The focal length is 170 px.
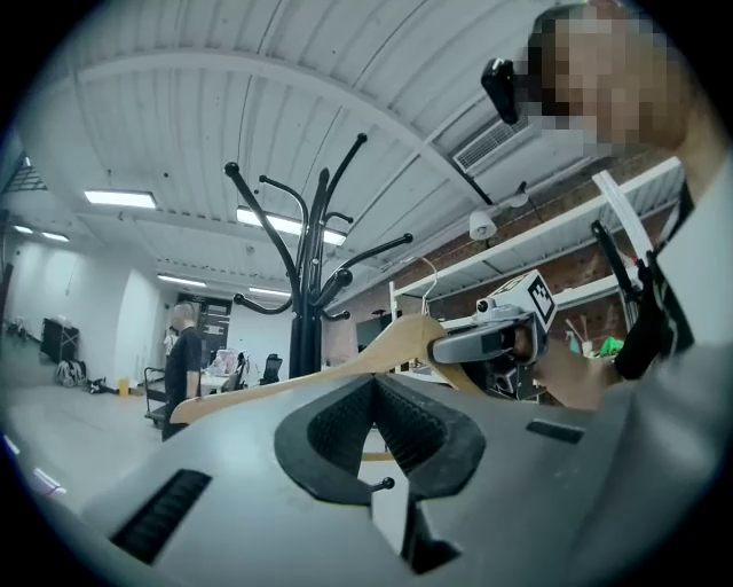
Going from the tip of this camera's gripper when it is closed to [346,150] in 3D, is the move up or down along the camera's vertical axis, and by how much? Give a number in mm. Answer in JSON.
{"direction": "up", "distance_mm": 1312}

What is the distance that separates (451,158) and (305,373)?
1.957 meters

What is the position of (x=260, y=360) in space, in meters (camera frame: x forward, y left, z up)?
(4.334, 3.125, -1.992)

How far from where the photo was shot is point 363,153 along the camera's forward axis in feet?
4.298

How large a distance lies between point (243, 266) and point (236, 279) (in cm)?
58.6

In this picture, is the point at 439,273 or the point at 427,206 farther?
the point at 427,206

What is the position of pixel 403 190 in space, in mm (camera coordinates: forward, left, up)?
(1739, -389, 1122)

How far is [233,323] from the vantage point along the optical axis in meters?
4.241

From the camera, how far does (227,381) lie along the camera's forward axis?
6.166 ft

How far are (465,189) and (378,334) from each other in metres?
2.051

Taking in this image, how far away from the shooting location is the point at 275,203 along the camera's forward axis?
1786 millimetres

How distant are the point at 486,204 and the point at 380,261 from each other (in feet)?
6.559

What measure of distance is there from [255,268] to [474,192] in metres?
3.997

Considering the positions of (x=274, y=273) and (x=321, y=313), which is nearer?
(x=321, y=313)

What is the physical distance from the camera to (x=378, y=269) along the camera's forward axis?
10.280 feet

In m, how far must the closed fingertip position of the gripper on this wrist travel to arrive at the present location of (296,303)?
0.207

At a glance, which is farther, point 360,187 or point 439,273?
point 360,187

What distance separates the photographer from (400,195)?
1.800m

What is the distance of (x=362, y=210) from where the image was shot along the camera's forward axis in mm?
1991

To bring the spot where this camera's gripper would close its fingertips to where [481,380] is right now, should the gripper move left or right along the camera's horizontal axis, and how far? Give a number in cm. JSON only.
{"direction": "right", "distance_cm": 14.1}

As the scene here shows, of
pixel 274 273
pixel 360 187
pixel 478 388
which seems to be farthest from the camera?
pixel 274 273

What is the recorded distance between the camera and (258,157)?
121.0 centimetres

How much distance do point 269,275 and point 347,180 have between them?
3067 millimetres

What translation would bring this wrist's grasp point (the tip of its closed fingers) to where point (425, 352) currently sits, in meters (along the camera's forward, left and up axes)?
(0.052, -0.049, -0.007)

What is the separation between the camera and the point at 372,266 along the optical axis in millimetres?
3076

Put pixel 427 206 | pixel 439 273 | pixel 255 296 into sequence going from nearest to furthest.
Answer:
pixel 439 273, pixel 427 206, pixel 255 296

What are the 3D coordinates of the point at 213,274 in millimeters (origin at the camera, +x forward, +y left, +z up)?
(3220, 3608, 403)
